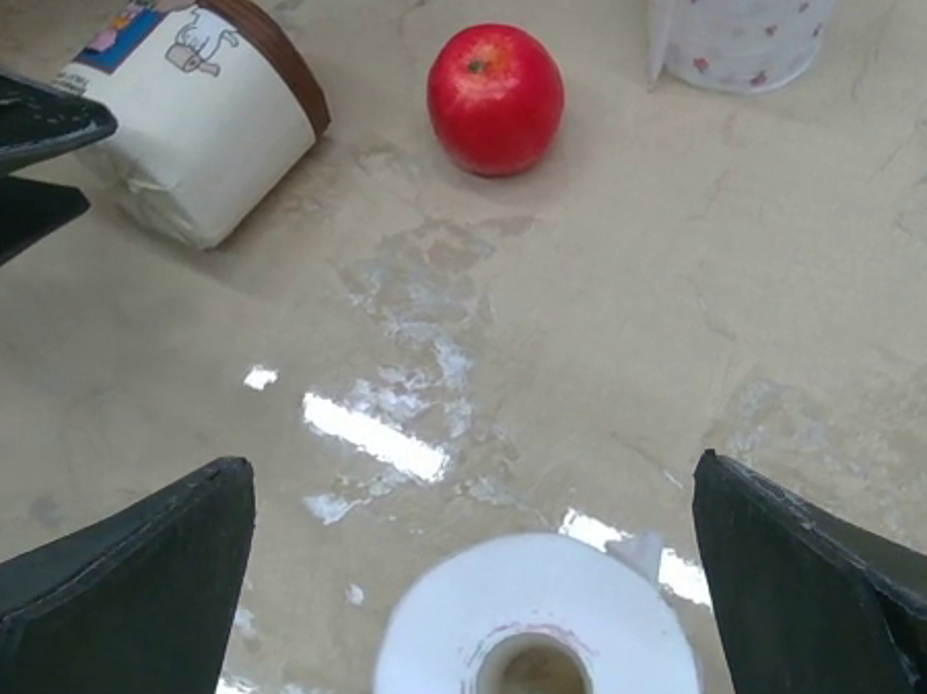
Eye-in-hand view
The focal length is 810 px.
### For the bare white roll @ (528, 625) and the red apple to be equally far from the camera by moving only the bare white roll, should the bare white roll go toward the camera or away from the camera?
Away from the camera.

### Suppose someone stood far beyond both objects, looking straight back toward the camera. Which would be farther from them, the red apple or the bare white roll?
The bare white roll.

